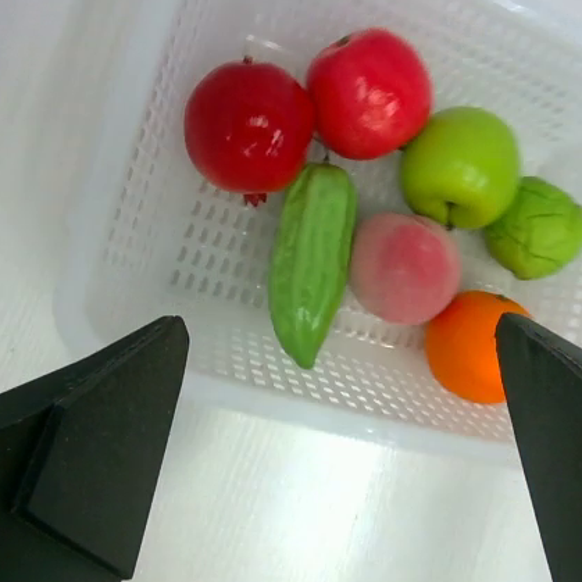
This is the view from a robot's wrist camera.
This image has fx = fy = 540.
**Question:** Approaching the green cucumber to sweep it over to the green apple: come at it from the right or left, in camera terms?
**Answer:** left

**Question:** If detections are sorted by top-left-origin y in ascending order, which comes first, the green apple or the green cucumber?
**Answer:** the green apple

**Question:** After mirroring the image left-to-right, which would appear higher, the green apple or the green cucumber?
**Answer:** the green apple

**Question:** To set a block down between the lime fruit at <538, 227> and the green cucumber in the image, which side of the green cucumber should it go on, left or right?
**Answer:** right

